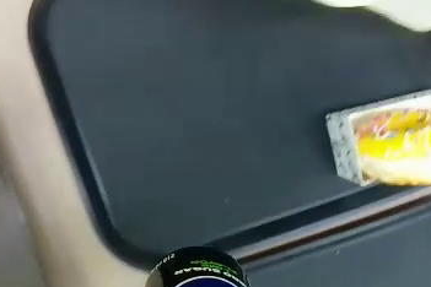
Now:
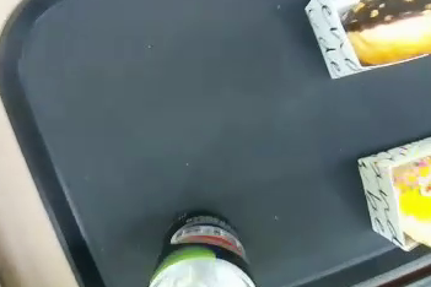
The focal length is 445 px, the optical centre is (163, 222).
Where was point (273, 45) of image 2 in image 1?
[259, 20]
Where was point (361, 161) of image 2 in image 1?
[328, 116]
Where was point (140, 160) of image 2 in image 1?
[146, 109]
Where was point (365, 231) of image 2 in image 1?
[332, 175]
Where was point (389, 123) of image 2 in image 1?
[353, 87]
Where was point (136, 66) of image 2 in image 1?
[146, 32]
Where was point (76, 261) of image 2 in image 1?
[88, 194]
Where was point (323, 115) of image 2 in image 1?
[298, 78]
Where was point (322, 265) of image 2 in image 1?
[296, 203]
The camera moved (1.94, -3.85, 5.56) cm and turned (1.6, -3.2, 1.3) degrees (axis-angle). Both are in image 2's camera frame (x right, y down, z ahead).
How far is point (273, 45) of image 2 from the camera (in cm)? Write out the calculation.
Match in image 1: (259, 20)
Lens distortion: too large to triangulate
Estimated depth ≈ 26.2 cm
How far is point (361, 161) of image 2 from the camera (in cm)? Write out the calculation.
Match in image 1: (328, 116)
Lens distortion: too large to triangulate
Estimated depth ≈ 26.8 cm
